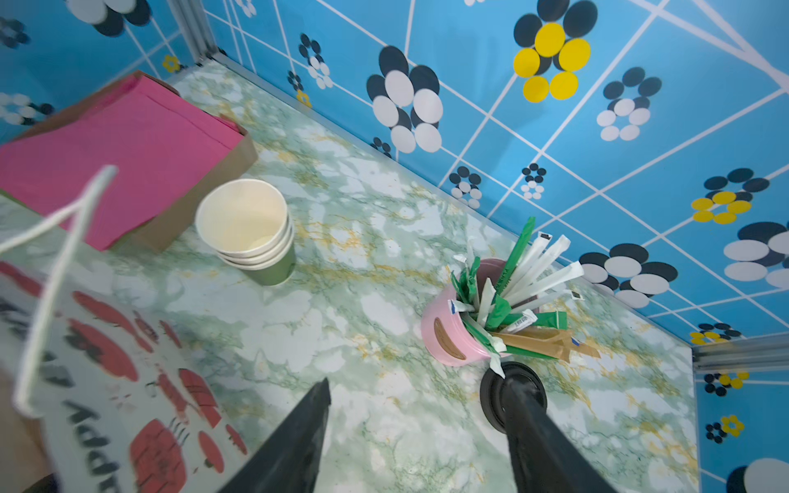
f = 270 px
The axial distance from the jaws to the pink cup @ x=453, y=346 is 0.183 meters.
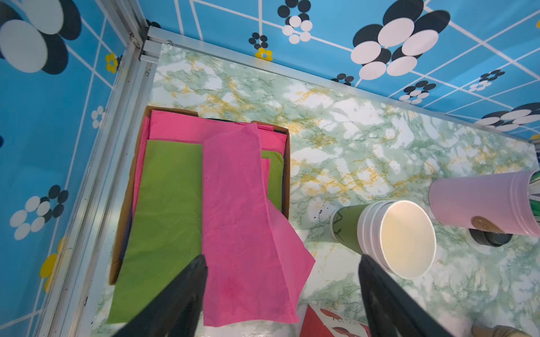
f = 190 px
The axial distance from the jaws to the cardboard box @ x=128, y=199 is 0.127 meters.
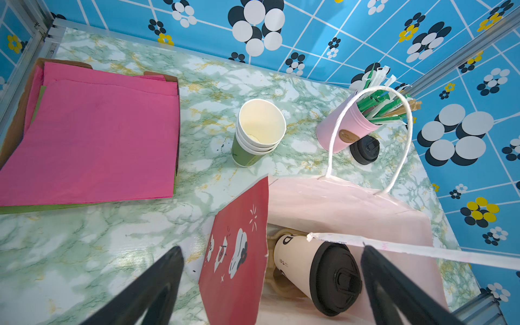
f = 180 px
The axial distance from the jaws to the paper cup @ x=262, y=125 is 0.284 meters.
